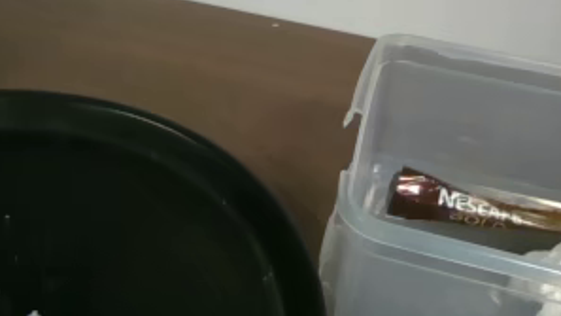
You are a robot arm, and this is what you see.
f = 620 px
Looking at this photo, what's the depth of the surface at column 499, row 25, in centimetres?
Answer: About 58.1 centimetres from the camera.
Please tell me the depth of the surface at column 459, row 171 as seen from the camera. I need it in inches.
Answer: Roughly 15.9 inches from the viewpoint.
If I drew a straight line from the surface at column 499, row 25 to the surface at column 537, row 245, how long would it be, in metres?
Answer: Roughly 0.291 metres in a straight line.
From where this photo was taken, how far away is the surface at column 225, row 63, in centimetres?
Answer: About 53.5 centimetres.
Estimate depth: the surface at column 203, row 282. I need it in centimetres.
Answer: Looks like 32.4 centimetres.
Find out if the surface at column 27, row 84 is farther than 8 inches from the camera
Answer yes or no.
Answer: yes
